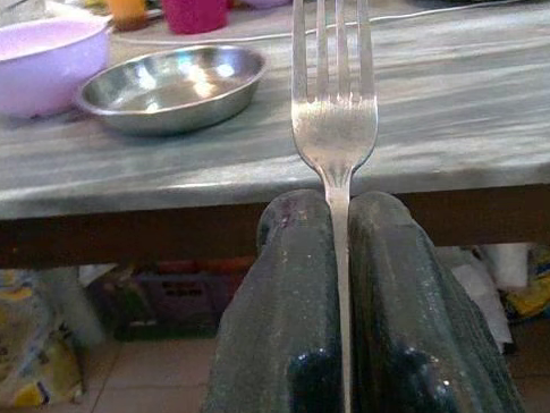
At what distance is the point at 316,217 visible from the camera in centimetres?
8.3

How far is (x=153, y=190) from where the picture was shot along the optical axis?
0.957ft

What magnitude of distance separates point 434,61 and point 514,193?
0.659ft

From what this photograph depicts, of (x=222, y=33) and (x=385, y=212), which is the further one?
(x=222, y=33)

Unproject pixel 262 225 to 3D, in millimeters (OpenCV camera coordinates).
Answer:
(-3, 4, 98)

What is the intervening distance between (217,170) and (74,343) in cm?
91.5

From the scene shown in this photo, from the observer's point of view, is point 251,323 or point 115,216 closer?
point 251,323

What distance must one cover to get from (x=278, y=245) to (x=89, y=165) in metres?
0.286

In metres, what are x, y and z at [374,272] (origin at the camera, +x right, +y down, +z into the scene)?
(0.015, 0.010, 0.067)

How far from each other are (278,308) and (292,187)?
0.712ft

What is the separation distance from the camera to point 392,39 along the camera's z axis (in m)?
0.497

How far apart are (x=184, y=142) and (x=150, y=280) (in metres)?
0.717

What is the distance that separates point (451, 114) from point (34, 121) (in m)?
0.345

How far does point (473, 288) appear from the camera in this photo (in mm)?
771

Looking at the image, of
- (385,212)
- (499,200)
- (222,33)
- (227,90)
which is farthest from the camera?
(222,33)

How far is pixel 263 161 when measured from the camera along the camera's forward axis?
0.991 feet

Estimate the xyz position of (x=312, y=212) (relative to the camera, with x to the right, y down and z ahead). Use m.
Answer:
(0.007, 0.001, 0.086)

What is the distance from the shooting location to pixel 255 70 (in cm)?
38.2

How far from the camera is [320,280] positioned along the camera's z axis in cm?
6.6

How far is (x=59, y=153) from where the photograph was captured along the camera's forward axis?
13.70 inches

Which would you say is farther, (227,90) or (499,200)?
(227,90)

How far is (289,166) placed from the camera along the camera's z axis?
292 millimetres

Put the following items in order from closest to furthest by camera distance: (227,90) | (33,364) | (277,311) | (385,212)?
(277,311) → (385,212) → (227,90) → (33,364)
